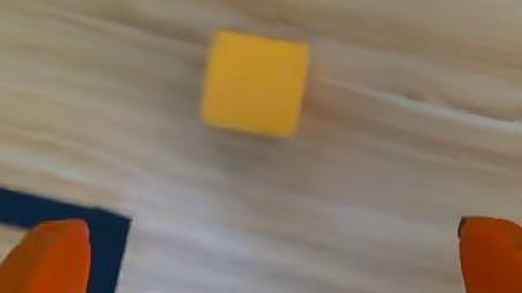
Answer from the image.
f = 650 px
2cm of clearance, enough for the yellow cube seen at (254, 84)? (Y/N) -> N
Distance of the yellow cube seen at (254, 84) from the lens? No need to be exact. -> That's 10in.
